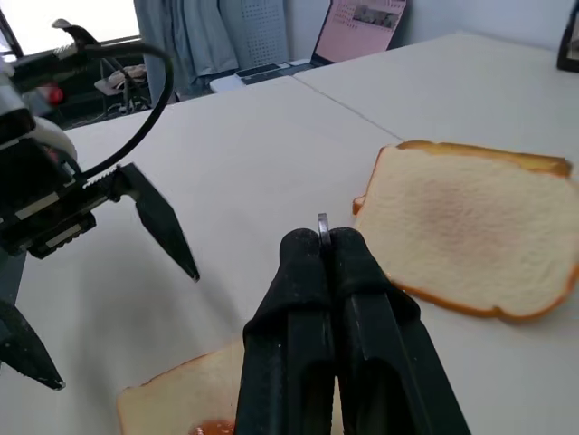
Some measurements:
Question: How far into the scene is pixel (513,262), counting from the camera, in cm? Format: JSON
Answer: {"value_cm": 21.7}

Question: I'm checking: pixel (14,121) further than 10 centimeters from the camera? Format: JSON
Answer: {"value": true}

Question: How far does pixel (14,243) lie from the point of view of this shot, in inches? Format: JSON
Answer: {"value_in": 7.4}

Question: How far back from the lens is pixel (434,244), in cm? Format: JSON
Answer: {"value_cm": 24.0}

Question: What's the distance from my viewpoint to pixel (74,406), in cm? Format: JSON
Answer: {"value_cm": 20.2}

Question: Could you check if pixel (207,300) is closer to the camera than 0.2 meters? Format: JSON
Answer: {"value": false}

